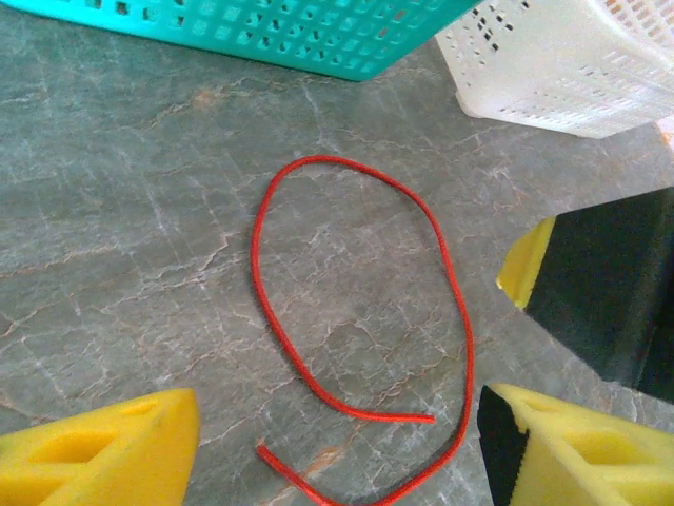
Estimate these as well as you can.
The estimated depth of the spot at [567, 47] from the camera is 9 in.
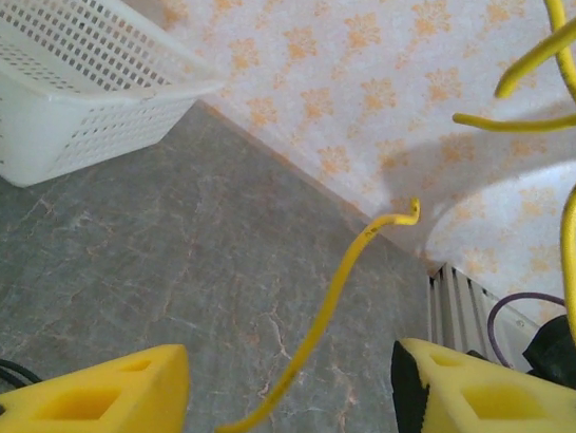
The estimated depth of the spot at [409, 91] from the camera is 24 in.
